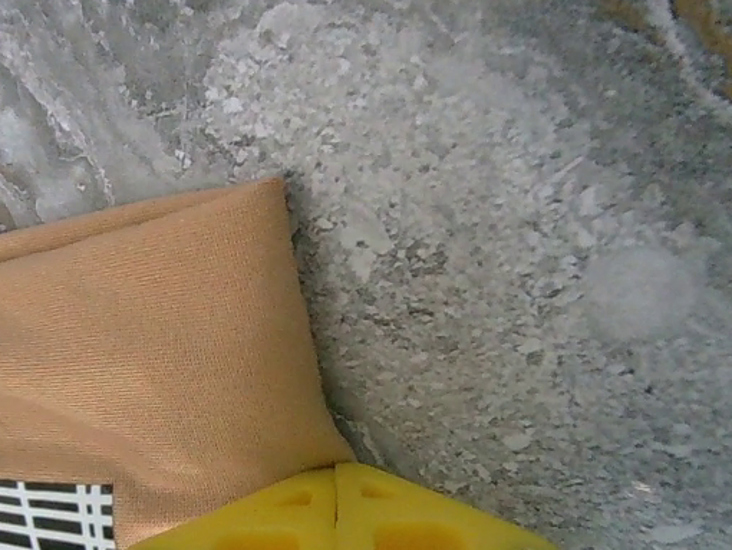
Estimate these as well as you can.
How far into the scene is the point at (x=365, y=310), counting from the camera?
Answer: 8.3 centimetres
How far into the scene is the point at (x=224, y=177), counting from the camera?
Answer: 8.5 centimetres
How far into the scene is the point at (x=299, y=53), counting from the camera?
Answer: 7.5 centimetres
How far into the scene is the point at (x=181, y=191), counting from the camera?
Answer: 8.8 centimetres
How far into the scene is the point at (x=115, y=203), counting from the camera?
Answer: 9.4 centimetres
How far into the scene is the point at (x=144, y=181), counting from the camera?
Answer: 9.0 centimetres
